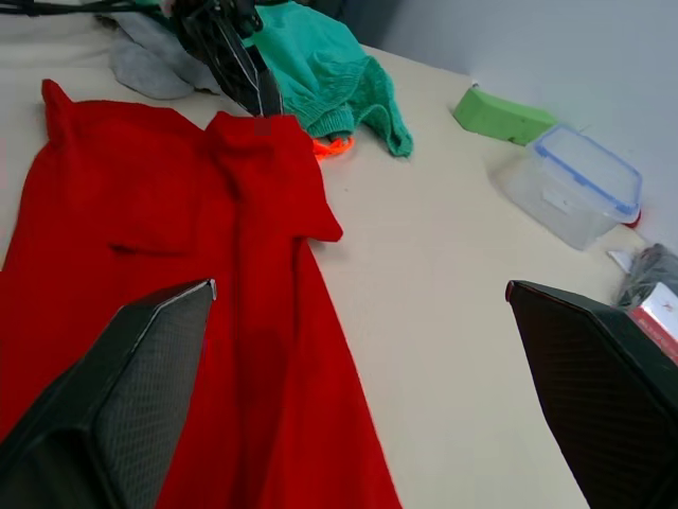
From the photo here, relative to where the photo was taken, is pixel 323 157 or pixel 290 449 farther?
pixel 323 157

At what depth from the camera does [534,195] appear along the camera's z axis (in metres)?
0.500

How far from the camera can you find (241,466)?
0.577 ft

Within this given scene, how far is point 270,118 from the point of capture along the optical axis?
31.8 cm

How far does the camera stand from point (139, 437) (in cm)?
6.3

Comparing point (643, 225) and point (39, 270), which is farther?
point (643, 225)

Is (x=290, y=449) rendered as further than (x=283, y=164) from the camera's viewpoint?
No

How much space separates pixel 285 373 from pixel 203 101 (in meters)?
0.277

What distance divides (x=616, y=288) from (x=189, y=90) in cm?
47.8

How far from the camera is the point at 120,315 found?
72 mm

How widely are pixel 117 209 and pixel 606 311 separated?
246 millimetres

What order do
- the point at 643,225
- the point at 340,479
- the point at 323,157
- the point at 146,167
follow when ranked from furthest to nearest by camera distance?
the point at 643,225 > the point at 323,157 > the point at 146,167 > the point at 340,479

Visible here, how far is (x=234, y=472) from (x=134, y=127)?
0.788ft

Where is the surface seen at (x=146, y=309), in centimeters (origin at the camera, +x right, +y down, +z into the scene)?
(-3.4, 1.0, 7.3)

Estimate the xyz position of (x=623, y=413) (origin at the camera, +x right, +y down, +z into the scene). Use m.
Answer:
(0.043, 0.024, 0.062)

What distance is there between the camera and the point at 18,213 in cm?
21.7

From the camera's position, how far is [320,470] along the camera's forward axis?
0.604 feet

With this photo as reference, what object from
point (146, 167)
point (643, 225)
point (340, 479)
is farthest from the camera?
point (643, 225)

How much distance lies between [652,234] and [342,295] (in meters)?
0.563

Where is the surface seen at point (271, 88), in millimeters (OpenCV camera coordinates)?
(-55, -132, 337)

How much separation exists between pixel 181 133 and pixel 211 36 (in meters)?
0.073

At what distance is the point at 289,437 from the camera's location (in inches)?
7.42

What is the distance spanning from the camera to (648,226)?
61.1 centimetres
